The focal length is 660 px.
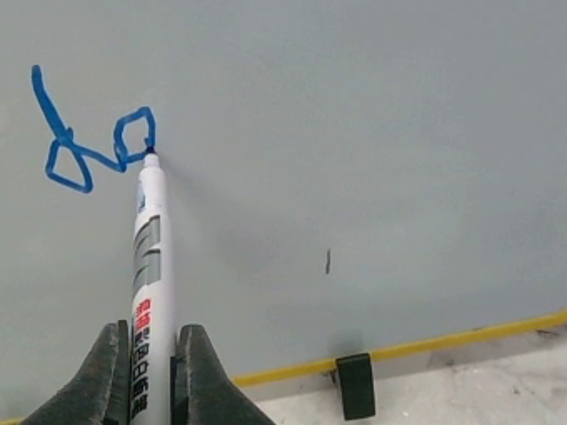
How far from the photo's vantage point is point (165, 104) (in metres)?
0.19

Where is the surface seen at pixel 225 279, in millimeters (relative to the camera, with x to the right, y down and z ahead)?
(-21, 24, 230)

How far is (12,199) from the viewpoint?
19.6cm

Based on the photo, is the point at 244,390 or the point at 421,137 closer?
the point at 421,137

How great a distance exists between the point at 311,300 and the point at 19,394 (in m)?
0.12

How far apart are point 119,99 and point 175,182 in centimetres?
3.3

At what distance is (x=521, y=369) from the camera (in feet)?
0.93

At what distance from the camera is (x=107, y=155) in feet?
0.64

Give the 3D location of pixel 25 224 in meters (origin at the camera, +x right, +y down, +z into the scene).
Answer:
(-0.083, 0.004, 0.203)

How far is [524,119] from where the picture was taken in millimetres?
212

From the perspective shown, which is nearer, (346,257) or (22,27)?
(22,27)

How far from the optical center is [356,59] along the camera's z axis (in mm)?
190

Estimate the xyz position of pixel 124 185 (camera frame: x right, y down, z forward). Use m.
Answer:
(-0.050, -0.008, 0.201)

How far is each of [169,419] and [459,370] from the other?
7.91 inches

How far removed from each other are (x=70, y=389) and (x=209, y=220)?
4.59 inches

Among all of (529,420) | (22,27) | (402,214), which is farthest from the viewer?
(529,420)

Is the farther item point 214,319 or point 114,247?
point 214,319

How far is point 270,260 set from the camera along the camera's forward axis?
22.9cm

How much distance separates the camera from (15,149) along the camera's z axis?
0.19 meters

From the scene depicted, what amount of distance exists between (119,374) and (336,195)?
12.0 cm

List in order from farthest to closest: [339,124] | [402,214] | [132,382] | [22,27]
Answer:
[402,214], [339,124], [22,27], [132,382]

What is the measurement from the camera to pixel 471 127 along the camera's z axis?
0.21 meters

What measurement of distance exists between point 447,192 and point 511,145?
23 mm
